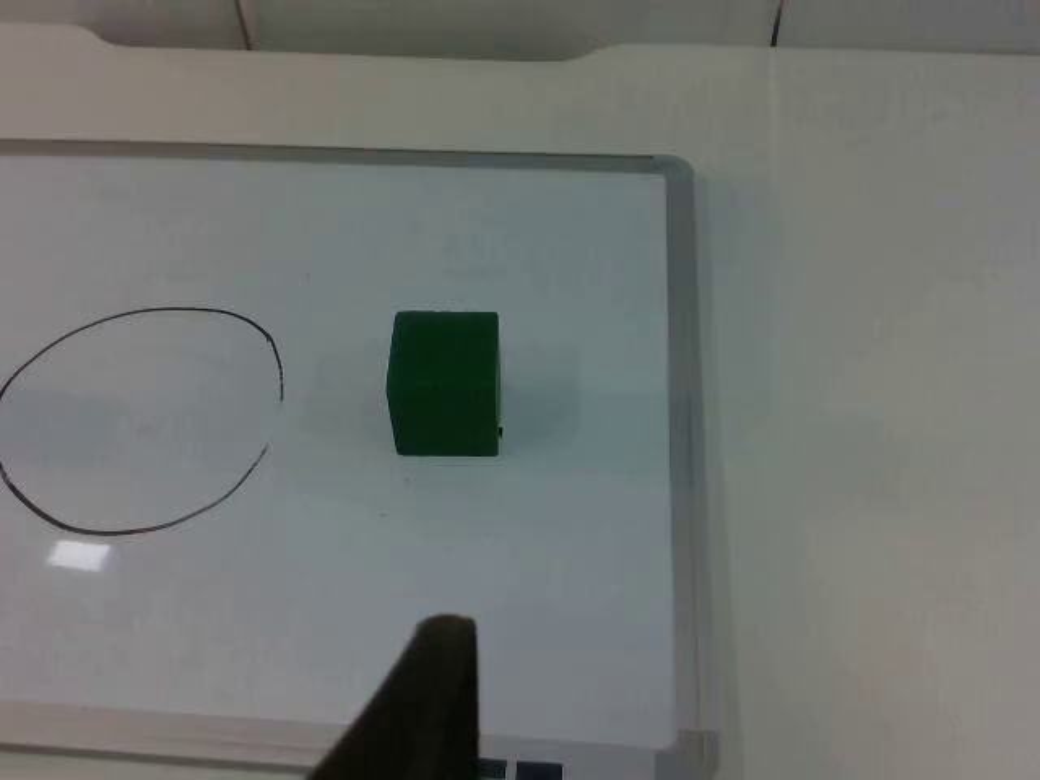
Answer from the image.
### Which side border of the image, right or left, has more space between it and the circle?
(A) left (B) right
B

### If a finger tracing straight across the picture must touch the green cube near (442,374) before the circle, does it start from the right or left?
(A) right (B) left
A

